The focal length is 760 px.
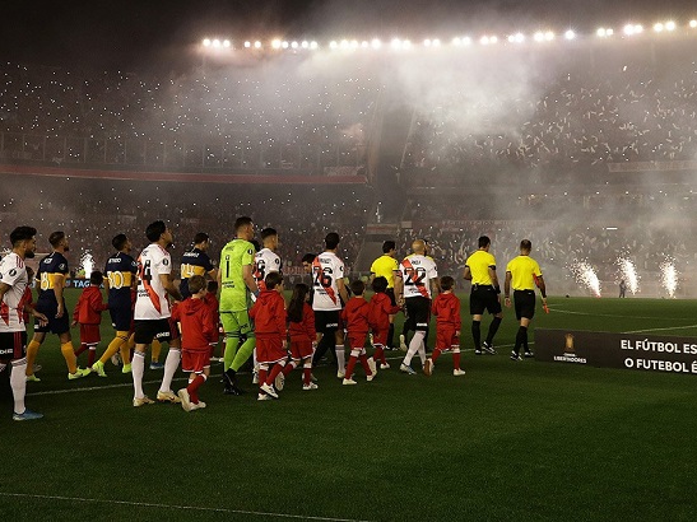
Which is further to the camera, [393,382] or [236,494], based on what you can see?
[393,382]

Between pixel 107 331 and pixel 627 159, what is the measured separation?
141 feet

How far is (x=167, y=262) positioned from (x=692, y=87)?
167 feet

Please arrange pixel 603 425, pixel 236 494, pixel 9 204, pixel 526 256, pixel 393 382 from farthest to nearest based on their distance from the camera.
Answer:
1. pixel 9 204
2. pixel 526 256
3. pixel 393 382
4. pixel 603 425
5. pixel 236 494

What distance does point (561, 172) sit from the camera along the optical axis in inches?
2151

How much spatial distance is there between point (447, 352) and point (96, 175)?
43.4 meters

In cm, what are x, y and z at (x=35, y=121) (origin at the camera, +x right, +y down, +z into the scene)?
(-2208, -983, 5241)

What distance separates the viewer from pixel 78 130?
53714mm

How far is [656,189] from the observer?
170ft

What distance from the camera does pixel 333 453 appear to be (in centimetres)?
651

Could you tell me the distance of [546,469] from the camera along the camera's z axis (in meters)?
6.09

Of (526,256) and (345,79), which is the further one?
(345,79)

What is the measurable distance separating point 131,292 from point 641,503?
8.57m

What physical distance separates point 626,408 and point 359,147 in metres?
49.3

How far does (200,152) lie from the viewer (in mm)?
56775

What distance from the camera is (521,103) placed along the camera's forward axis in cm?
5489

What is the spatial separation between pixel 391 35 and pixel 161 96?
19.0 m

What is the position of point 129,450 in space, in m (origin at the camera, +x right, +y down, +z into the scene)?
(-1.93, 1.67, 6.59)

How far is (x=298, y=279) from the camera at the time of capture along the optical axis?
51681 millimetres

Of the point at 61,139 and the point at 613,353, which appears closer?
the point at 613,353

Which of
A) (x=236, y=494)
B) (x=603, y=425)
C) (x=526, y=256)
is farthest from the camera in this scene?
(x=526, y=256)

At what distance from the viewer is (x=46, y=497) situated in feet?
17.0

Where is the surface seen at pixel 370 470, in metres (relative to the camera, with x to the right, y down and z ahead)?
(0.17, 1.66, 6.00)
